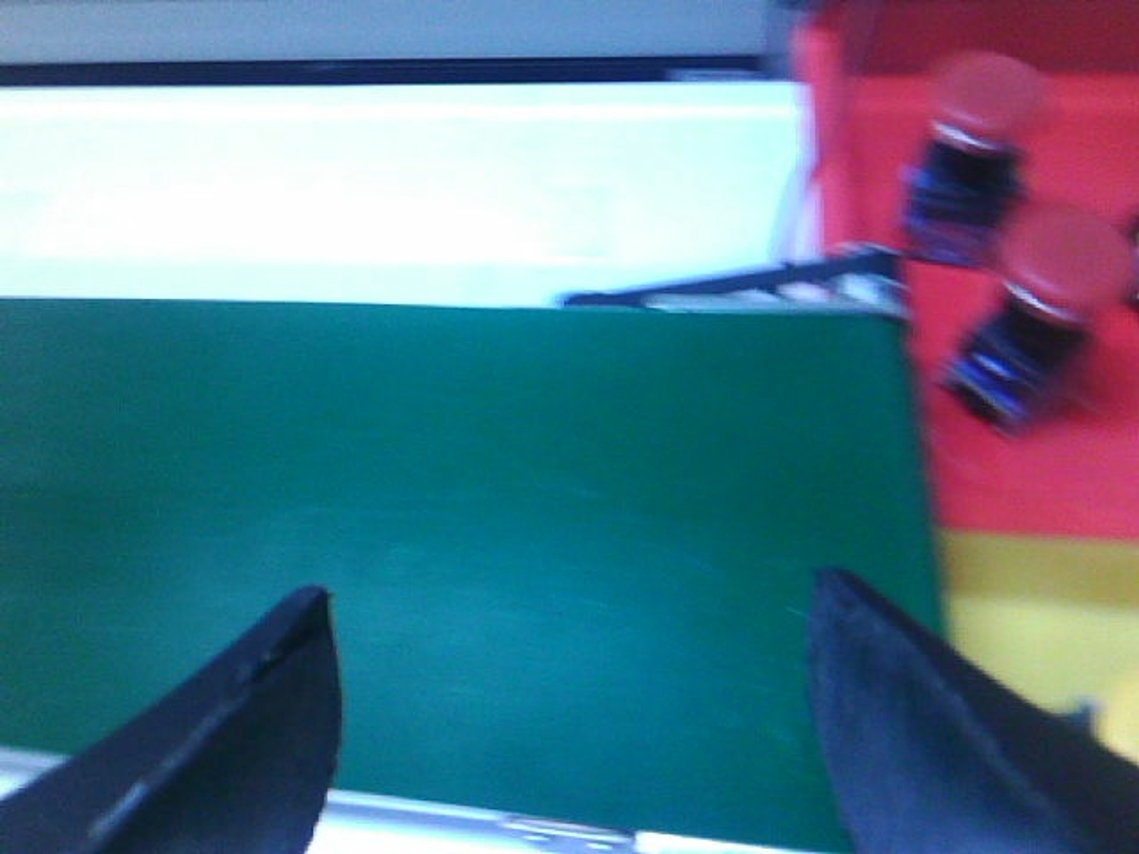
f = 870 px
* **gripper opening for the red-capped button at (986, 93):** 35 mm
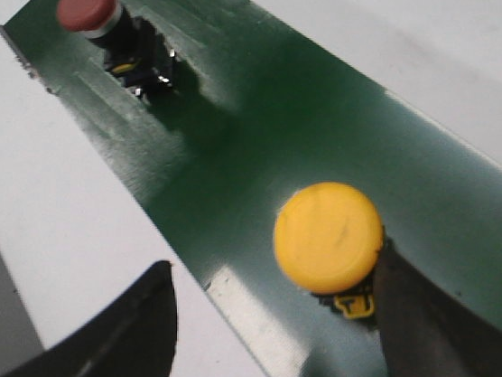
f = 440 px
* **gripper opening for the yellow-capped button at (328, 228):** 39 mm
